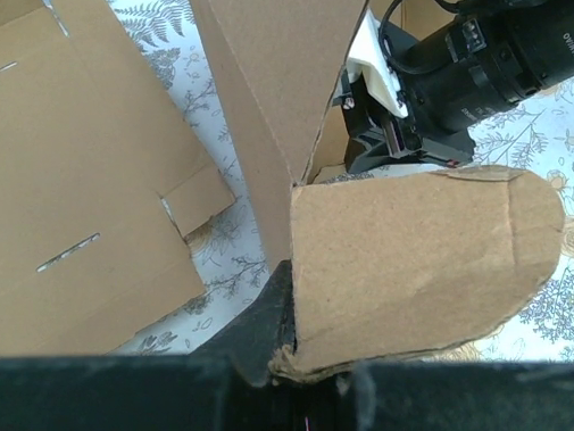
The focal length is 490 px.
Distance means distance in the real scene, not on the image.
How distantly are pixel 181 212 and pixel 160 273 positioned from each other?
56 mm

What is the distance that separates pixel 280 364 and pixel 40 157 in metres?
0.48

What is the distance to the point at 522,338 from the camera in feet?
1.17

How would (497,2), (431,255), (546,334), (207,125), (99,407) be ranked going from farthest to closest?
1. (207,125)
2. (546,334)
3. (497,2)
4. (431,255)
5. (99,407)

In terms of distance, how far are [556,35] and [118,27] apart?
1.544 ft

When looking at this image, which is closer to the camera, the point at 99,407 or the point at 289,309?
the point at 99,407

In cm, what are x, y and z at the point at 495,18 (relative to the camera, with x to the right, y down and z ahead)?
(10.1, -9.6, 23.0)

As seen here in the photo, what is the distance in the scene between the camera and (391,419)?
30 millimetres

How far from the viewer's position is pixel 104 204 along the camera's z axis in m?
0.45

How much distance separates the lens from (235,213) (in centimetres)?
43.3

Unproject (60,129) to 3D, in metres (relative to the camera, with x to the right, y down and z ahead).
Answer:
(-0.224, -0.086, 0.498)

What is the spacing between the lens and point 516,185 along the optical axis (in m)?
0.08

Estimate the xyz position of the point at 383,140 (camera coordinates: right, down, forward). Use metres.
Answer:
(0.055, -0.042, 0.274)

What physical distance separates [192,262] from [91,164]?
5.91 inches

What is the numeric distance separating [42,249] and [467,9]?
389 mm

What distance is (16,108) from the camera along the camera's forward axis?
0.52 m

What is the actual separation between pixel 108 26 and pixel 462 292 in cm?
56.9

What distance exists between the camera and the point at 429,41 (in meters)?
0.26

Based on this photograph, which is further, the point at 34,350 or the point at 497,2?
the point at 34,350

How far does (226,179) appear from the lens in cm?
45.2

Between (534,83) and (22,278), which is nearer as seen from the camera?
(534,83)

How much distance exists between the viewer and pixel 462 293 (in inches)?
3.10

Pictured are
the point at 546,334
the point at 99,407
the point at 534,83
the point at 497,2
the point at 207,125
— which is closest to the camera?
the point at 99,407
